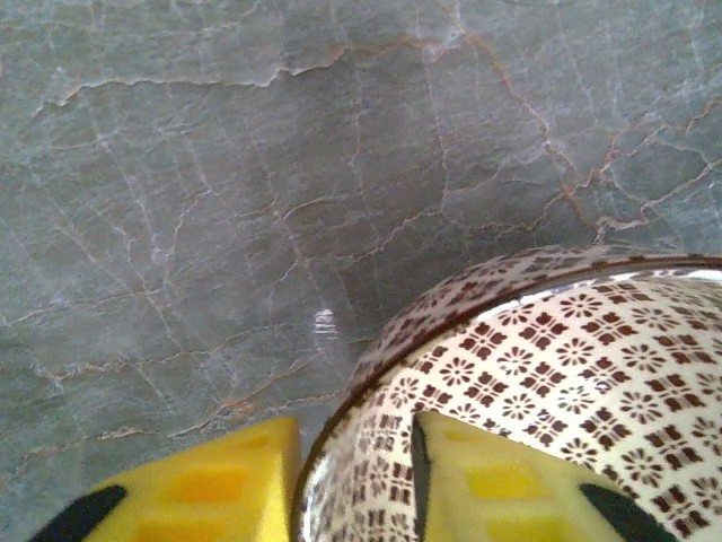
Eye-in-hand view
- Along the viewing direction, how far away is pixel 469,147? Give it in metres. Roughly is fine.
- 0.11 m or so.
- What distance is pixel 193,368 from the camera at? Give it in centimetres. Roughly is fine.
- 14 cm.
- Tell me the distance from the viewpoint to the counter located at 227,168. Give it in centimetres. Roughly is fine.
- Estimated at 11 cm.
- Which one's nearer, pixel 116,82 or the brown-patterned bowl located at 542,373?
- Pixel 116,82.
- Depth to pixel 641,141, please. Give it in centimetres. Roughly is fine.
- Maybe 11 cm.
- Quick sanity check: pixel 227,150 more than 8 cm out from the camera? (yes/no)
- Yes
